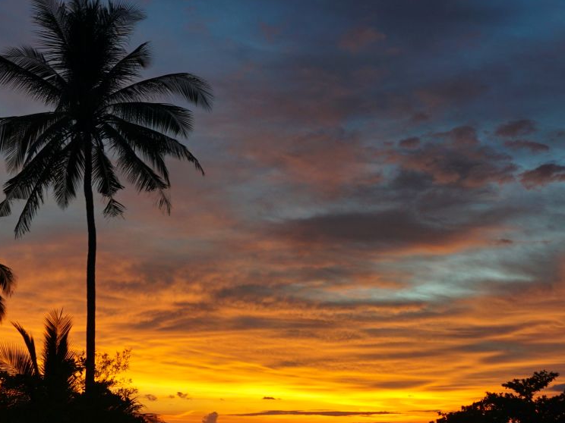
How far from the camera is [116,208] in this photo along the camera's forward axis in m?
26.2

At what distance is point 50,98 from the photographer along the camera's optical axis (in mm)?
25287

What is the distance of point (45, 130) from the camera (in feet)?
82.4

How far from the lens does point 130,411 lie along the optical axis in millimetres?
19348

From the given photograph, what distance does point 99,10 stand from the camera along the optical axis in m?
25.6

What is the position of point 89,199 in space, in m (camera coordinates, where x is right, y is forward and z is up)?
(-5.18, 25.03, 0.31)

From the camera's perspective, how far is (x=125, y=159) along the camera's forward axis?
25472 mm

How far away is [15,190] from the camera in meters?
25.2

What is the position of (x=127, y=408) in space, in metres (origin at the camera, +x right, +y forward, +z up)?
(-3.23, 19.35, -4.13)

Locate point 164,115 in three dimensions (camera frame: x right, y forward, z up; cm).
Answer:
(-320, 2519, 261)

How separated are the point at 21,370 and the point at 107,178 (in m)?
7.91

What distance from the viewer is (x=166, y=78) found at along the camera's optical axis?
2563 centimetres

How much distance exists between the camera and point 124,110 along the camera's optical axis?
25.3 meters

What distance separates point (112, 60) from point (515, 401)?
81.6 feet
